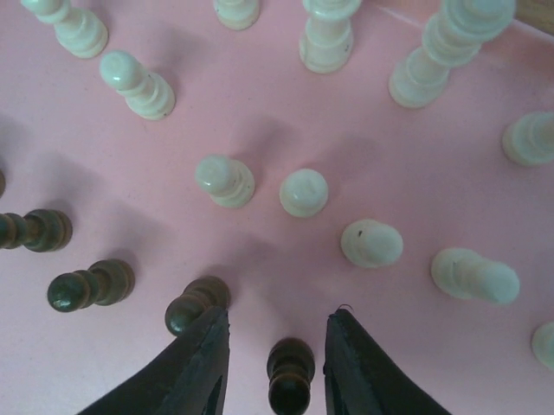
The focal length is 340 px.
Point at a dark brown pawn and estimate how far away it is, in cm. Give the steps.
Pixel: (45, 229)
Edge pixels: (36, 209), (36, 252)
Apparent span = 252 - 209 = 43 px
Physical span ≈ 1.4 cm
Depth = focal length × physical span / apparent span = 340 × 1.4 / 43 = 11.1 cm
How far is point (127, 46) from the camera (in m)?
0.124
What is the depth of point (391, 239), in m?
0.088
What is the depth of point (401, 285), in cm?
11.2
